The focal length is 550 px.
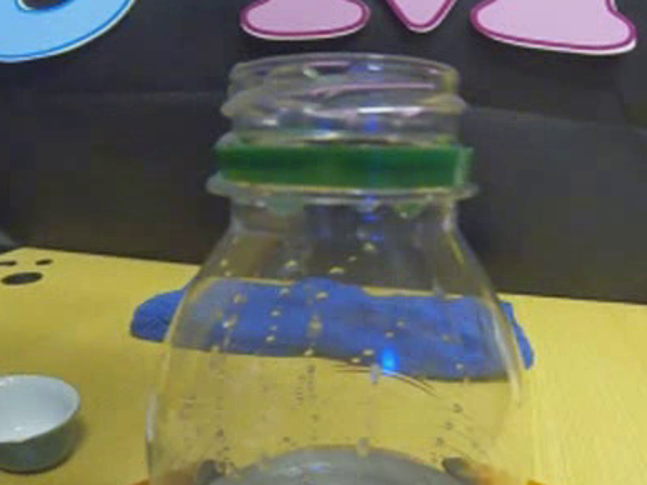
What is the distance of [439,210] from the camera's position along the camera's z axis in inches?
3.26

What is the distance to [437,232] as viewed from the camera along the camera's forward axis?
3.25 inches

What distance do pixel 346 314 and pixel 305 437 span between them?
21mm

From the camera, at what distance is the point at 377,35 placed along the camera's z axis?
53.5cm

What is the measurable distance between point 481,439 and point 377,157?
0.05 m

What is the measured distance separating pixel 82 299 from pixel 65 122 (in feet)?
0.90

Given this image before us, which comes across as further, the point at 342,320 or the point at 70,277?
the point at 70,277

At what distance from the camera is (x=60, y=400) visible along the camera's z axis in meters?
0.31

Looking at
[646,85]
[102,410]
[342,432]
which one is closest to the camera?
[342,432]

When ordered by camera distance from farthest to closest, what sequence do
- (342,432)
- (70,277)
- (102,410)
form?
1. (70,277)
2. (102,410)
3. (342,432)

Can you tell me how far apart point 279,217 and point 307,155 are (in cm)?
1.1

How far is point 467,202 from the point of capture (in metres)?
0.59

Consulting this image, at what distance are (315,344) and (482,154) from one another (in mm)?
534

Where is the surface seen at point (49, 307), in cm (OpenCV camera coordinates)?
(-29.9, 7.1, 54.2)

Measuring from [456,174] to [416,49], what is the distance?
505 millimetres

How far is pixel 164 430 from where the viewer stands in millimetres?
85

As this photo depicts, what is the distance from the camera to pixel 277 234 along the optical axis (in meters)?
0.08

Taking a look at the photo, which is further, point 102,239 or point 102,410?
point 102,239

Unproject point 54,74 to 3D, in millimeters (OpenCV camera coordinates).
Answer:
(-341, -259, 620)

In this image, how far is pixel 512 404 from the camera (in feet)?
0.28

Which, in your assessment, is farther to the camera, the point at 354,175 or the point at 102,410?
the point at 102,410

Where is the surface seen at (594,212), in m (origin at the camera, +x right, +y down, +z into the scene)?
(0.302, -0.047, 0.563)

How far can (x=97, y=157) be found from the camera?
666mm
